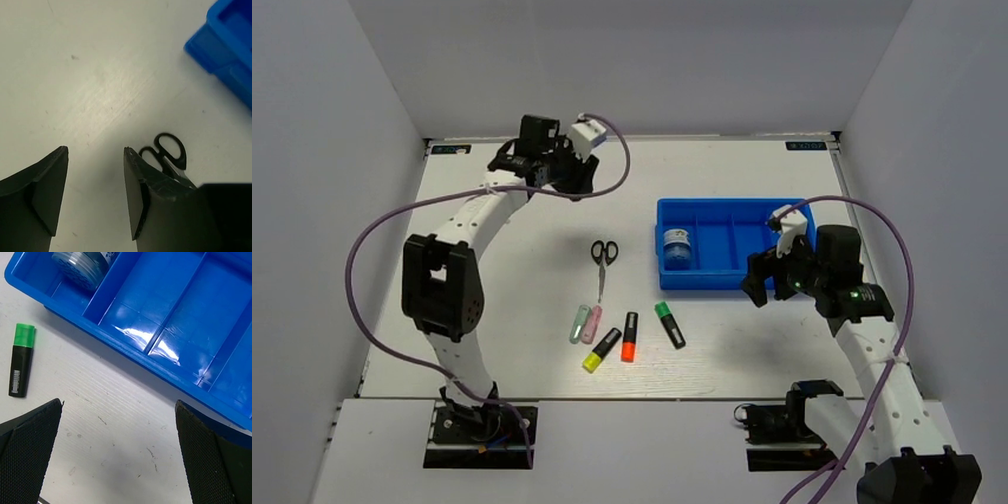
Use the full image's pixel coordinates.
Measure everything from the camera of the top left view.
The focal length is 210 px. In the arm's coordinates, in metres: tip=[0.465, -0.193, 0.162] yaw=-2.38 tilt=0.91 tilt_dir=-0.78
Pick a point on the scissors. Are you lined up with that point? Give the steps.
Scissors: at (169, 149)
Going straight down, the gripper lands at: (104, 142)
Error right in the image ≈ 0.092 m
Error up in the image ≈ -0.011 m
Image right, in the arm's axes = (cos(yaw), sin(yaw)) = (cos(-2.38), sin(-2.38)) = (-0.724, -0.690)
Image up, in the arm's axes = (-sin(yaw), cos(yaw)) = (0.690, -0.724)
Move = error right × image right + error up × image up = 0.092 × (-0.724, -0.690) + (-0.011) × (0.690, -0.724) = (-0.074, -0.056) m
Target = tip + move = (0.465, -0.193) + (-0.074, -0.056) = (0.391, -0.249) m
Distance to move = √((-0.074)² + (-0.056)²) = 0.093 m
Lined up (within 0.02 m)? 0.093 ≥ 0.02, so no
